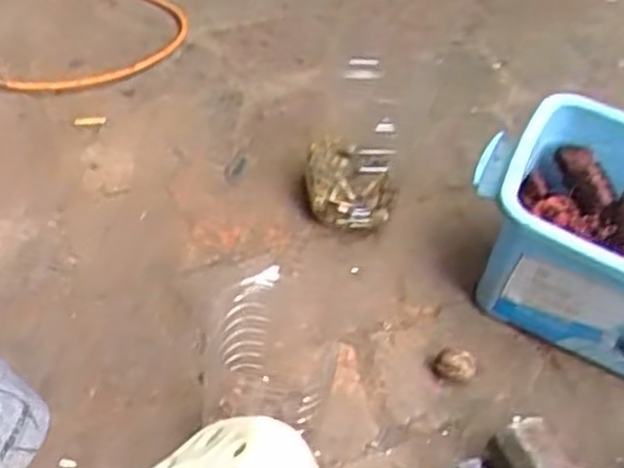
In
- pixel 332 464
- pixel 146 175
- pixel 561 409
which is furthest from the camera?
pixel 146 175

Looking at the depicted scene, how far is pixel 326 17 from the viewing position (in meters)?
1.092

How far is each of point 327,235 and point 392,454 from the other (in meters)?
0.234

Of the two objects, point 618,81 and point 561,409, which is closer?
point 561,409

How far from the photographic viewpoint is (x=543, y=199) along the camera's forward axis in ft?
2.446

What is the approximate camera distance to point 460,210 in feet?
2.871

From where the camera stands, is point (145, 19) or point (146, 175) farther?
point (145, 19)

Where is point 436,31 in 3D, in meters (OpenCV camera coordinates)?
(0.162, -0.264, 1.074)

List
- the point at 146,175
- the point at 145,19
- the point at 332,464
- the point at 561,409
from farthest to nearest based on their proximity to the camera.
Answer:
the point at 145,19
the point at 146,175
the point at 561,409
the point at 332,464

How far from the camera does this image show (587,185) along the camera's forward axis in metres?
0.787

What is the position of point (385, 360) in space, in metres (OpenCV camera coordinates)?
(0.067, 0.116, 0.757)

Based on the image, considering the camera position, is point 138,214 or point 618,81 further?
point 618,81

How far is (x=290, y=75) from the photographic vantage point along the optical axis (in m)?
0.982

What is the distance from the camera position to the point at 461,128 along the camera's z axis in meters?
0.933

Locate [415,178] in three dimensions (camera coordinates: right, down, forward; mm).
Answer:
(112, -60, 898)

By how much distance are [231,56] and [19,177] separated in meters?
0.306

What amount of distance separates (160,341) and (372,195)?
0.254m

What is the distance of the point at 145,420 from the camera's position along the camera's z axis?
27.76 inches

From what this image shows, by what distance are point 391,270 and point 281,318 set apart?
0.132 metres

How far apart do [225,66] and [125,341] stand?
0.391m

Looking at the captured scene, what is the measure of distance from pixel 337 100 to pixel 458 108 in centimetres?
19.6

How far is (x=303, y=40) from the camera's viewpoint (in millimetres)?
1037

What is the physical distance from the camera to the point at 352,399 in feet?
2.394
